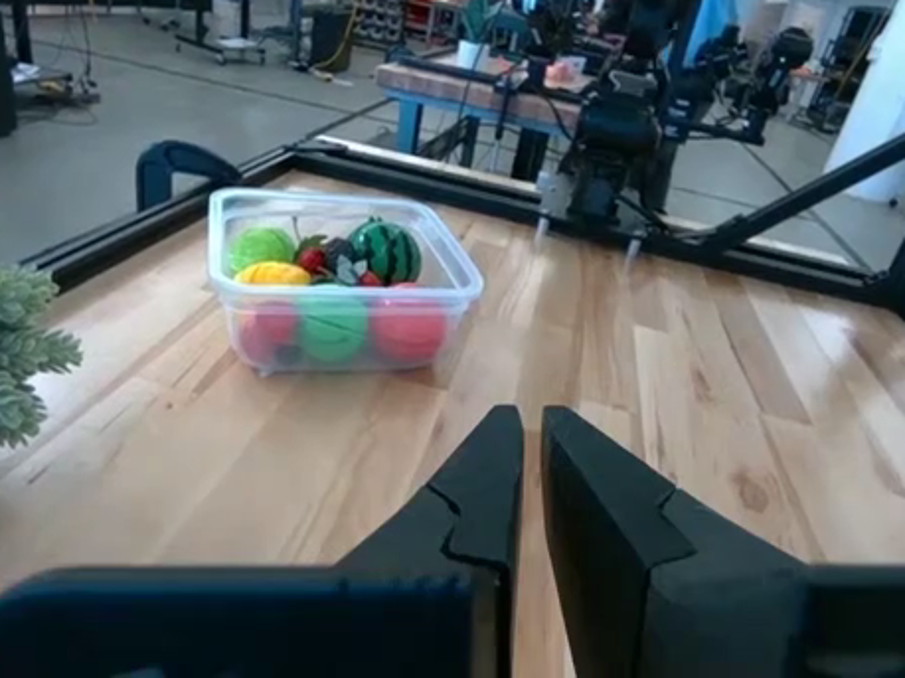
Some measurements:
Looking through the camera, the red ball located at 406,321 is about 398 mm away.
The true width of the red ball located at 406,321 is 49 mm.
